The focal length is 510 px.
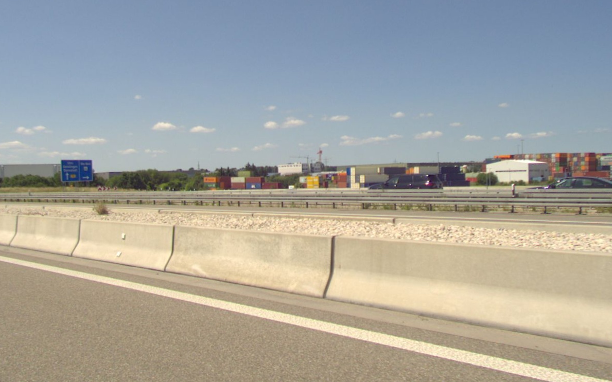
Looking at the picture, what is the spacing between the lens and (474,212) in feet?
80.8

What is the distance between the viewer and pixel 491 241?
6484 millimetres

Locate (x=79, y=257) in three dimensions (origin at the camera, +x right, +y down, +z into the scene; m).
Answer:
(-4.89, 1.39, 10.85)

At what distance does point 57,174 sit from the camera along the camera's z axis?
77.1 meters

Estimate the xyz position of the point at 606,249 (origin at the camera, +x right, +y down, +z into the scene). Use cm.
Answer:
(312, 59, 551)

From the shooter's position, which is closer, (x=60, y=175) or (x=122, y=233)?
(x=122, y=233)

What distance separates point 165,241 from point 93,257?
234 centimetres

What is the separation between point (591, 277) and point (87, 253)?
9297 mm

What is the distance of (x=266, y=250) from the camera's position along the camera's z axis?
759cm

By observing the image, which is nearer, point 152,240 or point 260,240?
point 260,240

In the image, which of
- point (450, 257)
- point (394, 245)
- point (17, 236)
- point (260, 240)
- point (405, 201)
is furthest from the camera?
point (405, 201)

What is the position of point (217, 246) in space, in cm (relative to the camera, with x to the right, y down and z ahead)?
(-144, 87, 828)

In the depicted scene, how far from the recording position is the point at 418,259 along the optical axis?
611 cm

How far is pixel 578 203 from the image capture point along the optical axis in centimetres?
2171

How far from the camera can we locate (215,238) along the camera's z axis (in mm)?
8306

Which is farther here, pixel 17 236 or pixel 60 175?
pixel 60 175

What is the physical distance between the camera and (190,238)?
8.74 meters

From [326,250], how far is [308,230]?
58.6 inches

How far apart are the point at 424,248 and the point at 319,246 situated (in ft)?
4.99

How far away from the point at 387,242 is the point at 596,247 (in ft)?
7.31

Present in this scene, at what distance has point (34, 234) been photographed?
12.7 m

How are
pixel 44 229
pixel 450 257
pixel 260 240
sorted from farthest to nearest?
1. pixel 44 229
2. pixel 260 240
3. pixel 450 257

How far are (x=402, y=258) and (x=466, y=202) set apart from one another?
19.5 meters
